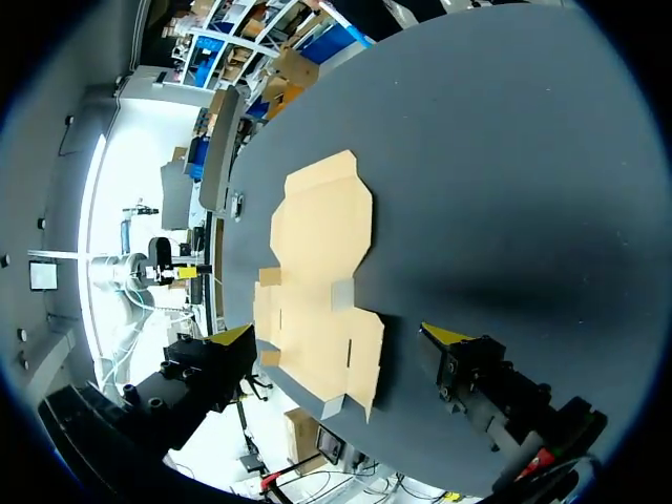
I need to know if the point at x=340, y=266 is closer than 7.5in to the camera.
no
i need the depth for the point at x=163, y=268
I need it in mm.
386mm
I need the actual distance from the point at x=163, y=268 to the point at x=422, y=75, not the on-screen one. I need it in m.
0.603m
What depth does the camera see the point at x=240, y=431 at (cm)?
318.1cm
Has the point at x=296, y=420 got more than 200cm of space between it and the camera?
no
